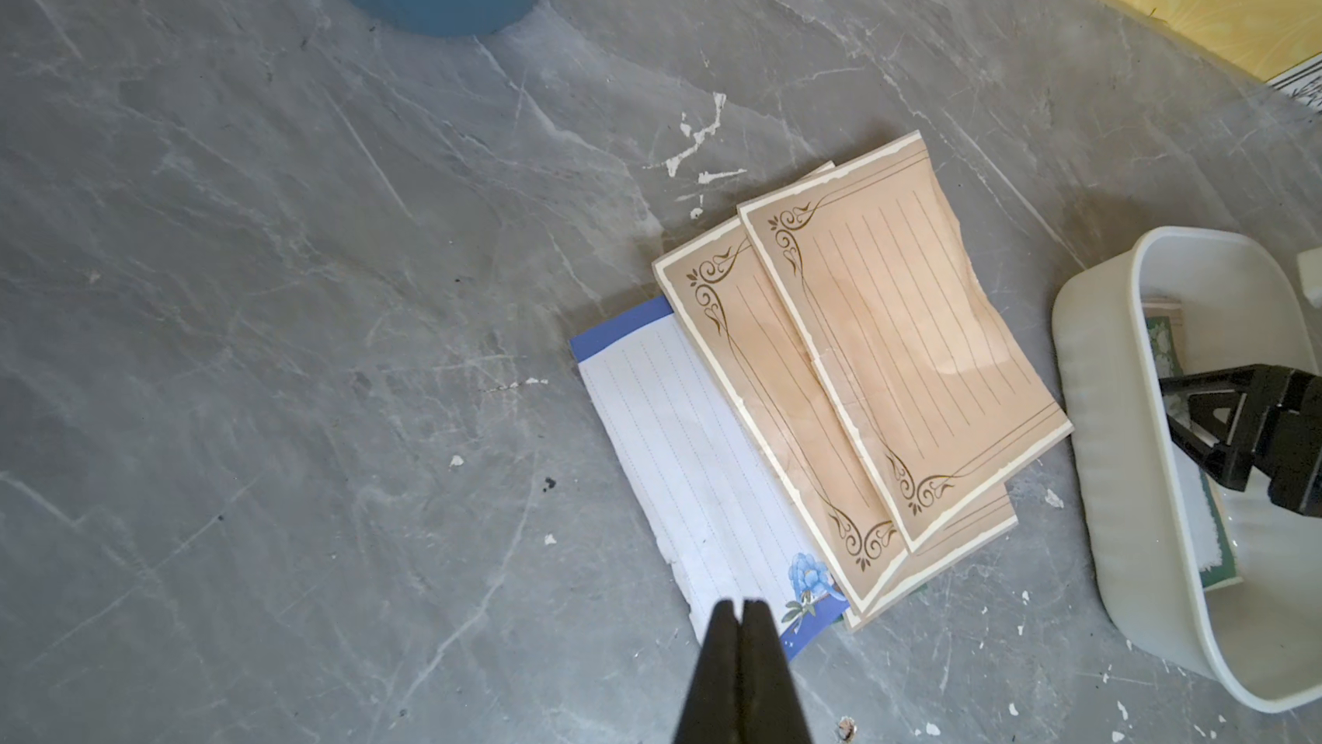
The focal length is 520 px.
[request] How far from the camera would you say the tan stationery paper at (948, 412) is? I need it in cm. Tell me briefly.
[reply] The tan stationery paper at (948, 412) appears at a camera distance of 28.5 centimetres.
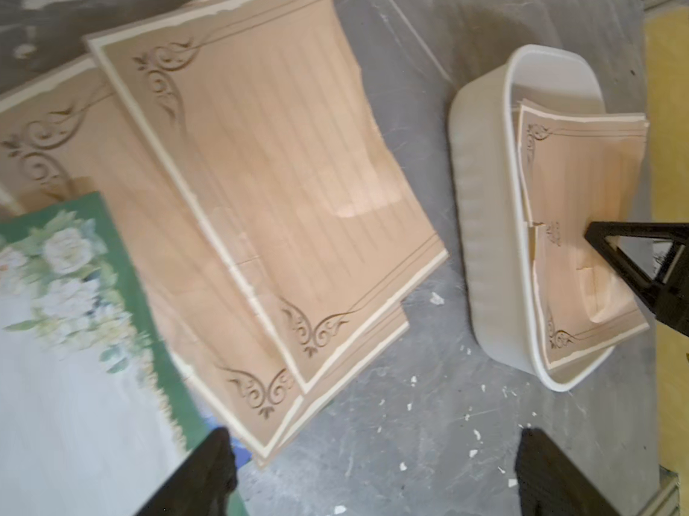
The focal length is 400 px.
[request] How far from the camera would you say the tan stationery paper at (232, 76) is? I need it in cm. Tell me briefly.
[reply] The tan stationery paper at (232, 76) appears at a camera distance of 20.5 centimetres.
